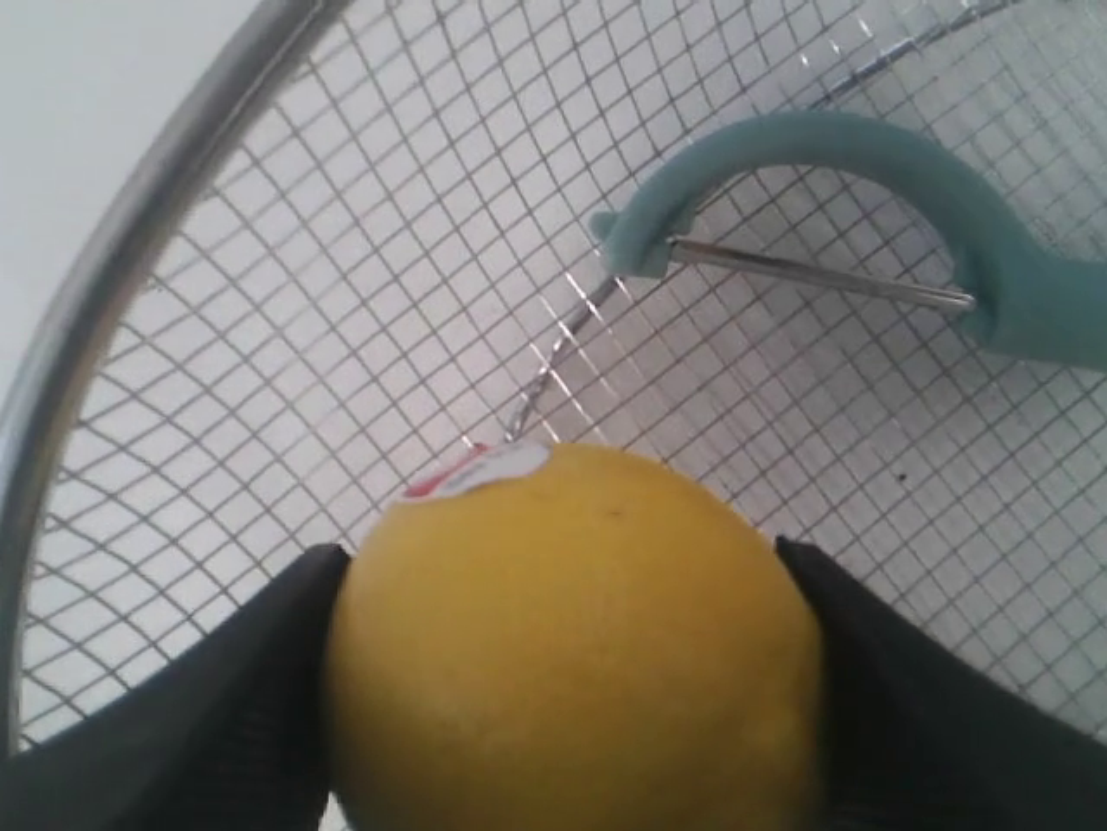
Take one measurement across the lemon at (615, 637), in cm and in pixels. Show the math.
Actual size ~ 5.3 cm
Opposite edges: (331, 637), (819, 637)
Apparent size = 819 - 331 = 488 px
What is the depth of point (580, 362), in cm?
16.1
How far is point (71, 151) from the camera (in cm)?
17.1
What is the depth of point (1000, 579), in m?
0.16
